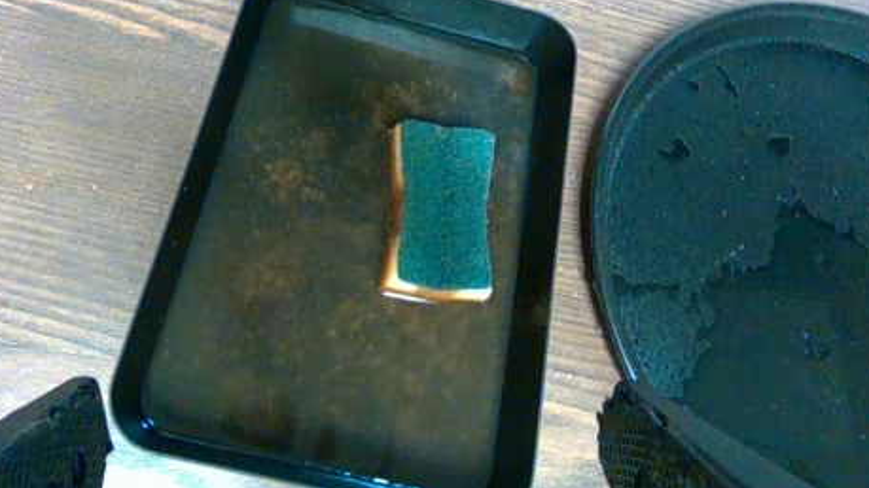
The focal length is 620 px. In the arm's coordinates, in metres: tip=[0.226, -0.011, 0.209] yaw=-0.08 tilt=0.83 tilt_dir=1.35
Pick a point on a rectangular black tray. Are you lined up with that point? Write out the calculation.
Rectangular black tray: at (301, 381)
Spot straight below the gripper: (282, 423)
Gap right in the image: about 0.008 m
Gap up in the image: about 0.020 m
Image right, in the arm's axes = (cos(yaw), sin(yaw)) = (cos(-0.08), sin(-0.08)) = (0.997, -0.080)
Image up, in the arm's axes = (-sin(yaw), cos(yaw)) = (0.080, 0.997)
Move = gap right * image right + gap up * image up = 0.008 * (0.997, -0.080) + 0.020 * (0.080, 0.997) = (0.010, 0.019) m
Goal = tip + move = (0.226, -0.011) + (0.010, 0.019) = (0.236, 0.008) m
Distance to move = sqrt(0.010^2 + 0.019^2) = 0.021 m
Lined up (within 0.02 m)? 0.021 >= 0.02, so no
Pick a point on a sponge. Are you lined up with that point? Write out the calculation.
Sponge: at (436, 263)
Spot straight below the gripper: (282, 423)
Gap right in the image: about 0.071 m
Gap up in the image: about 0.075 m
Image right, in the arm's axes = (cos(yaw), sin(yaw)) = (cos(-0.08), sin(-0.08)) = (0.997, -0.080)
Image up, in the arm's axes = (-sin(yaw), cos(yaw)) = (0.080, 0.997)
Move = gap right * image right + gap up * image up = 0.071 * (0.997, -0.080) + 0.075 * (0.080, 0.997) = (0.077, 0.069) m
Goal = tip + move = (0.226, -0.011) + (0.077, 0.069) = (0.303, 0.058) m
Distance to move = sqrt(0.077^2 + 0.069^2) = 0.103 m
Lined up (within 0.02 m)? 0.103 >= 0.02, so no
